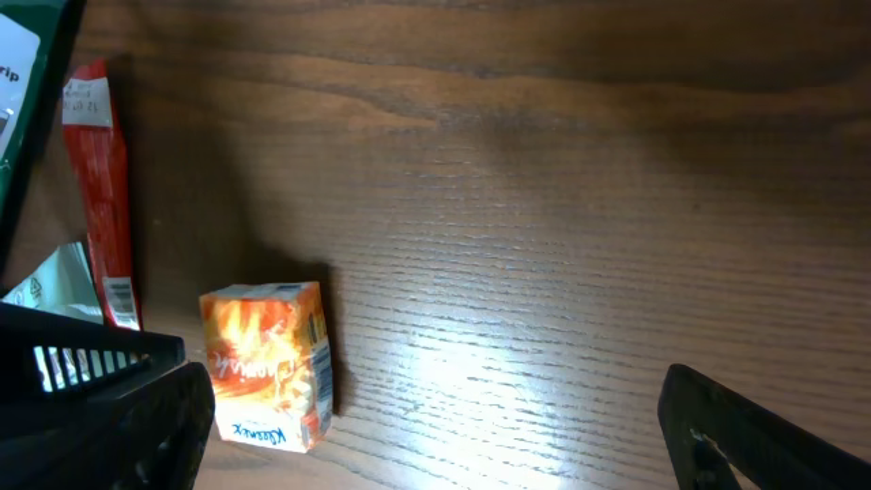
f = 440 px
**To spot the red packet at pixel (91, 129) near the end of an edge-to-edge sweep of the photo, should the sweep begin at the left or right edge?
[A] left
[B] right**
[B] right

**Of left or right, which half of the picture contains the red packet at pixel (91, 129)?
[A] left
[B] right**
[A] left

